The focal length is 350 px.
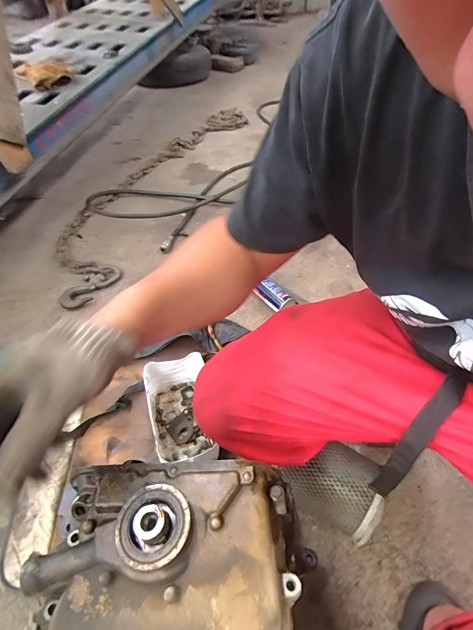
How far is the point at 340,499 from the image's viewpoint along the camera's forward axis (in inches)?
21.85

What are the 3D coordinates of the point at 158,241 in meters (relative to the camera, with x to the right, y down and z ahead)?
(-0.268, -0.251, 1.206)

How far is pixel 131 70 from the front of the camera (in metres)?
1.576

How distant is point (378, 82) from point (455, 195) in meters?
0.088

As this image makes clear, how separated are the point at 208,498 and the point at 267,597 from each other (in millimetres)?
77

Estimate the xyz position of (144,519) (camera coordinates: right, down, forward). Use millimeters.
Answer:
(-72, 158, 273)

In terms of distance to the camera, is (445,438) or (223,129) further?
(223,129)

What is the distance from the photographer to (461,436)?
0.330 m

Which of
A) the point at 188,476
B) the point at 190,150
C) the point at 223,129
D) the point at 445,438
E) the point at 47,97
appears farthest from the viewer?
the point at 223,129

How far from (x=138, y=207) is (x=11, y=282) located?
1.612ft

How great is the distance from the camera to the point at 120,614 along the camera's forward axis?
250 mm

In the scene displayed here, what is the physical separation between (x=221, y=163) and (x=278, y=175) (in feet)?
4.543

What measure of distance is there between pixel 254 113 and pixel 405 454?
6.614 feet

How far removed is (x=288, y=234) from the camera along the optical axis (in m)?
0.367

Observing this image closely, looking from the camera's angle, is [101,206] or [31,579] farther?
[101,206]

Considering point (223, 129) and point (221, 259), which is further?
point (223, 129)

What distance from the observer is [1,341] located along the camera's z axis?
0.923 meters

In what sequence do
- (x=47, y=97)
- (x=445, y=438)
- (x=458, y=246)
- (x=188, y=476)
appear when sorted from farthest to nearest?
(x=47, y=97), (x=445, y=438), (x=188, y=476), (x=458, y=246)

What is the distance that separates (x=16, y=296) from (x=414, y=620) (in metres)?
1.162

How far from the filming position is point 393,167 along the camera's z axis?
0.834 ft

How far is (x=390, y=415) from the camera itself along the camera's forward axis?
373 mm

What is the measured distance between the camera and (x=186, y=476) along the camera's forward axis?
0.302 metres

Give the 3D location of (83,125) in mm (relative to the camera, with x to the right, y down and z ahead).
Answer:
(-610, -756, 1405)
